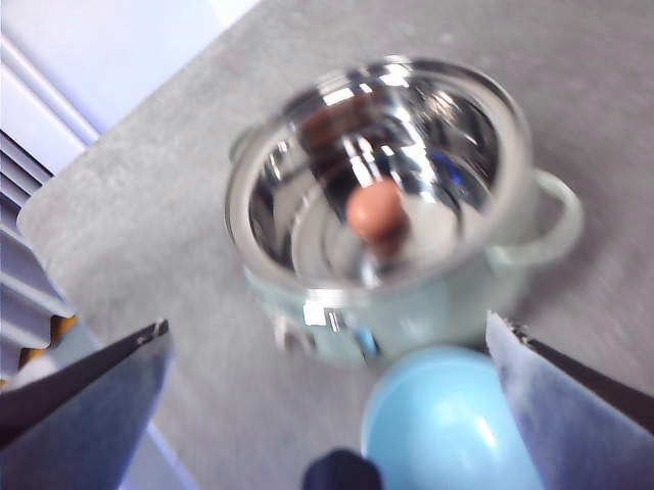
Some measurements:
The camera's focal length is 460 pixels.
Comparing point (44, 401) with point (140, 49), the nearer to the camera is point (44, 401).
Checking point (326, 68) against point (406, 460), the one with less depth is point (406, 460).
Comparing point (91, 36) with point (561, 380), the nearer to the camera is point (561, 380).
distance from point (91, 36) to point (326, 68) is roughly 835 millimetres
The camera is separated from point (241, 25) by 848 millimetres.
